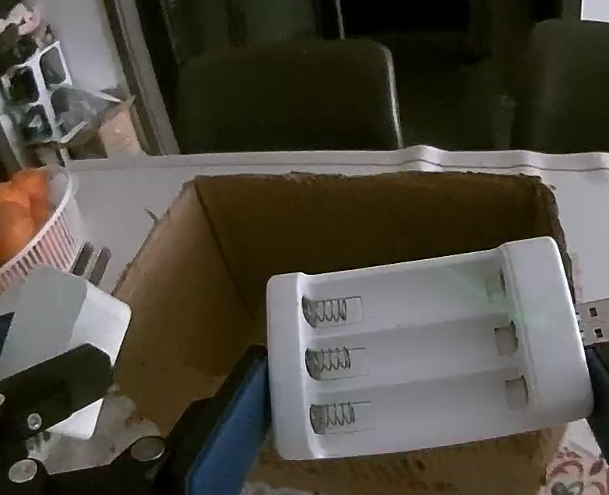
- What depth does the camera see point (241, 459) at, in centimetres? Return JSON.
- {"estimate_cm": 9.2}
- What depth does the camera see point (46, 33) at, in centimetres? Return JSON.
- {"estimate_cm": 159.5}
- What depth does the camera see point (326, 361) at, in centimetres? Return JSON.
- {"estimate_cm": 11.1}
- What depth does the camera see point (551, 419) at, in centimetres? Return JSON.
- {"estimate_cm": 9.0}
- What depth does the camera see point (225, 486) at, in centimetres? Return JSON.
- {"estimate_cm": 8.4}
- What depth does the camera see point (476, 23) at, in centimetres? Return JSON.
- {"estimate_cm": 134.7}
